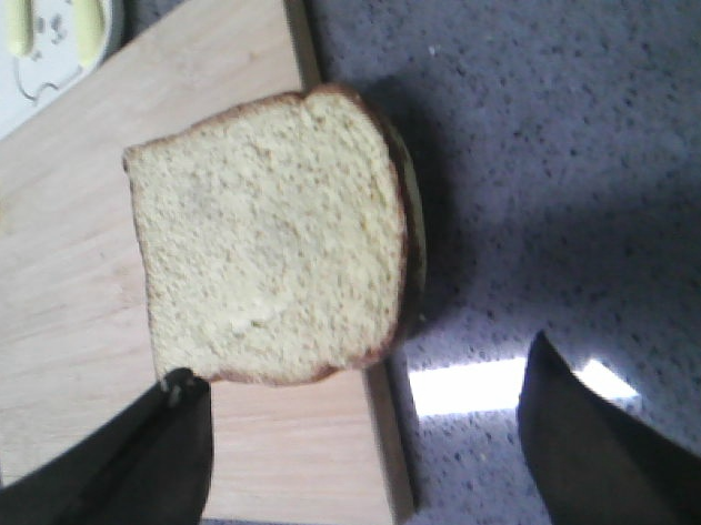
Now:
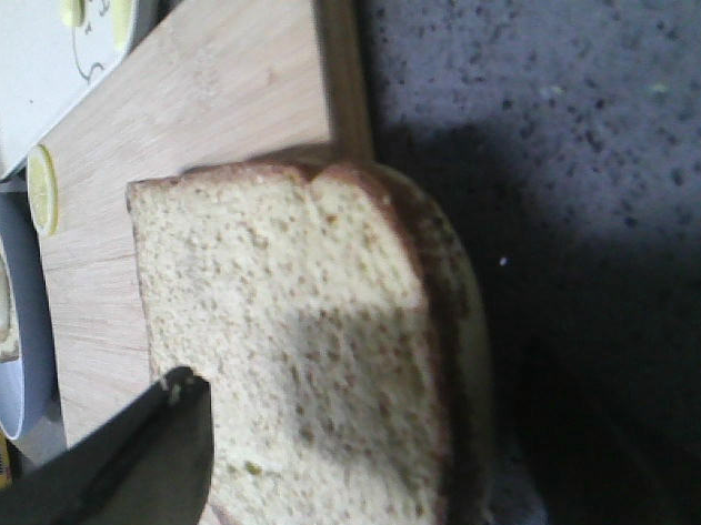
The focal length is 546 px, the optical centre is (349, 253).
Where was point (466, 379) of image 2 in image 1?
[412, 192]
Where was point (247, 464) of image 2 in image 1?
[252, 323]
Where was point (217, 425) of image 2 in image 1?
[224, 305]
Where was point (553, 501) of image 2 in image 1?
on the gripper
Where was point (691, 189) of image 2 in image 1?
[511, 85]
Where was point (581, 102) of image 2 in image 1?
[452, 52]
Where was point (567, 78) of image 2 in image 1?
[443, 40]
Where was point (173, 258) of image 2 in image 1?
[176, 193]
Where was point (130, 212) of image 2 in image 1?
[127, 171]
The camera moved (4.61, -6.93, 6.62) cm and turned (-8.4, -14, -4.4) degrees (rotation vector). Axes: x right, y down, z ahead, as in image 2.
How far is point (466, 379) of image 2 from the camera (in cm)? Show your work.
Match in image 1: (412, 192)
Lens distortion: small
Corrected for the turn = (412, 192) rotated by (8.4, 14, 4.4) degrees = (566, 113)
Disparity in y = 113 − 379 = -266 px
Pixels from centre = 113 − 253 = -140 px
Depth = (focal length × move down − pixels from centre × move ahead) ÷ disparity = (546 × (-6.93) − (-140) × 6.62) ÷ (-266) = (-3783.78 − (-926.8)) ÷ (-266) = -2856.98 ÷ (-266) = 10.7 cm
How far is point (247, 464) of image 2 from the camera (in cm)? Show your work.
Match in image 1: (252, 323)
Lens distortion: small
Corrected for the turn = (252, 323) rotated by (8.4, 14, 4.4) degrees = (385, 239)
Disparity in y = 239 − 464 = -225 px
Pixels from centre = 239 − 253 = -14 px
Depth = (focal length × move down − pixels from centre × move ahead) ÷ disparity = (546 × (-6.93) − (-14) × 6.62) ÷ (-225) = (-3783.78 − (-92.68)) ÷ (-225) = -3691.1 ÷ (-225) = 16.4 cm
